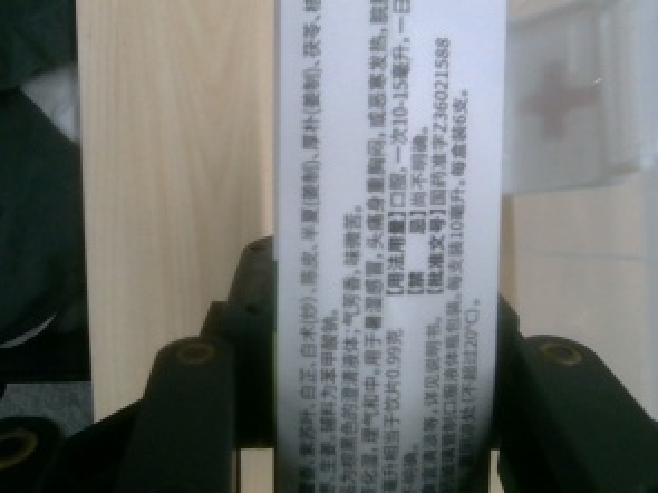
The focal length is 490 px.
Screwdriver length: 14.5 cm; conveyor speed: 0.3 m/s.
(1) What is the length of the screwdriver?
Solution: 14.5 cm
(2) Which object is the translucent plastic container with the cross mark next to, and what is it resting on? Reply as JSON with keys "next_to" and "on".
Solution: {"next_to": "white printed carton", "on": "light wooden surface"}
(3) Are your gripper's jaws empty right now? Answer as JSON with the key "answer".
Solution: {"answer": "no"}
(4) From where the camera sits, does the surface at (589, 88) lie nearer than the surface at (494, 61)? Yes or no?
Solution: No
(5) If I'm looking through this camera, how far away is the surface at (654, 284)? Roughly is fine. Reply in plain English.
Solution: The depth is 11 inches.
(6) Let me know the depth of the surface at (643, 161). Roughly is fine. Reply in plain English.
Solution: Roughly 11 inches from the viewpoint.
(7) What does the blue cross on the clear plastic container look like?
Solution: The cross on the clear container is reddish, not blue.
